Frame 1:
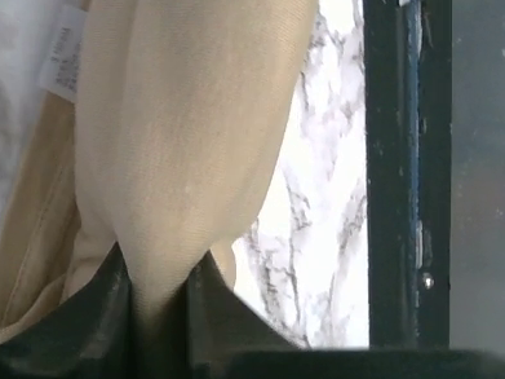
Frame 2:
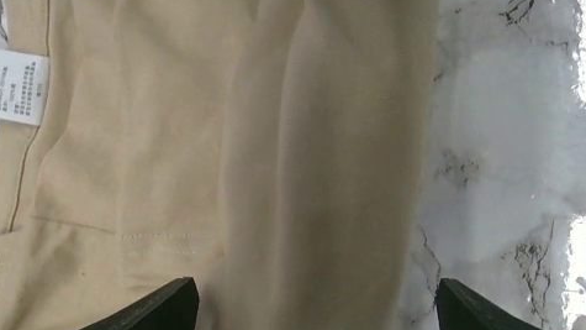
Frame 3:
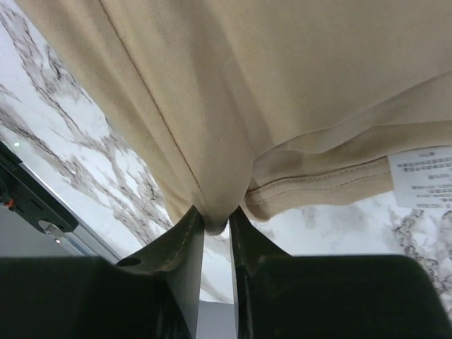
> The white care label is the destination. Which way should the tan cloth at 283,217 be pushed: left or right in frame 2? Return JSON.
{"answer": "left"}
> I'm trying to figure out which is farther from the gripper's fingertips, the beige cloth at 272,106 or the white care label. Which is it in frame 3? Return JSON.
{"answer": "white care label"}
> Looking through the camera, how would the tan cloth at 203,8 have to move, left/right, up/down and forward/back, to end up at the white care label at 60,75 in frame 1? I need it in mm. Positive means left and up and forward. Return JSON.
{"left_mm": 46, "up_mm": -4, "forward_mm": 51}
